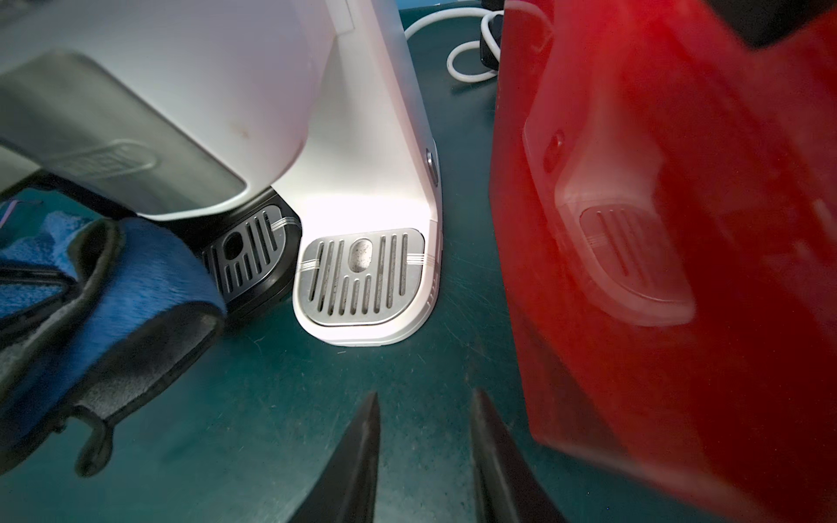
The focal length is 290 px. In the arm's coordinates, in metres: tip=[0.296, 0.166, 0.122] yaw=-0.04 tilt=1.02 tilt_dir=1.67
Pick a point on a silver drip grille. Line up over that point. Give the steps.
Silver drip grille: pixel (358, 276)
Going straight down, the gripper lands at: (455, 434)
Error right in the picture ≈ -0.066 m
Error up in the picture ≈ 0.098 m
Picture right, in the arm's axes = (cos(yaw), sin(yaw)) = (cos(-0.04), sin(-0.04)) = (0.999, -0.040)
Picture up, in the arm's axes = (-sin(yaw), cos(yaw)) = (0.040, 0.999)
Move = error right × picture right + error up × picture up = -0.066 × (0.999, -0.040) + 0.098 × (0.040, 0.999) = (-0.062, 0.101) m
Goal = tip + move = (0.296, 0.166) + (-0.062, 0.101) = (0.234, 0.267) m
Length of the move = √((-0.062)² + 0.101²) = 0.119 m
Lined up before the move (within 0.02 m)? 0.119 ≥ 0.02, so no
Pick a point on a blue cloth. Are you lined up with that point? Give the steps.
Blue cloth: pixel (161, 278)
Going straight down, the gripper lands at: (455, 434)
Error right in the picture ≈ -0.137 m
Error up in the picture ≈ 0.062 m
Picture right, in the arm's axes = (cos(yaw), sin(yaw)) = (cos(-0.04), sin(-0.04)) = (0.999, -0.040)
Picture up, in the arm's axes = (-sin(yaw), cos(yaw)) = (0.040, 0.999)
Move = error right × picture right + error up × picture up = -0.137 × (0.999, -0.040) + 0.062 × (0.040, 0.999) = (-0.134, 0.067) m
Goal = tip + move = (0.296, 0.166) + (-0.134, 0.067) = (0.162, 0.233) m
Length of the move = √((-0.134)² + 0.067²) = 0.150 m
Lined up (within 0.02 m)? 0.150 ≥ 0.02, so no
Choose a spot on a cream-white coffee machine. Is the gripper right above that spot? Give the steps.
Cream-white coffee machine: pixel (239, 118)
Going straight down, the gripper lands at: (455, 434)
Error right in the picture ≈ -0.038 m
Error up in the picture ≈ 0.068 m
Picture right, in the arm's axes = (cos(yaw), sin(yaw)) = (cos(-0.04), sin(-0.04)) = (0.999, -0.040)
Picture up, in the arm's axes = (-sin(yaw), cos(yaw)) = (0.040, 0.999)
Move = error right × picture right + error up × picture up = -0.038 × (0.999, -0.040) + 0.068 × (0.040, 0.999) = (-0.035, 0.069) m
Goal = tip + move = (0.296, 0.166) + (-0.035, 0.069) = (0.261, 0.235) m
Length of the move = √((-0.035)² + 0.069²) = 0.077 m
Lined up (within 0.02 m)? 0.077 ≥ 0.02, so no
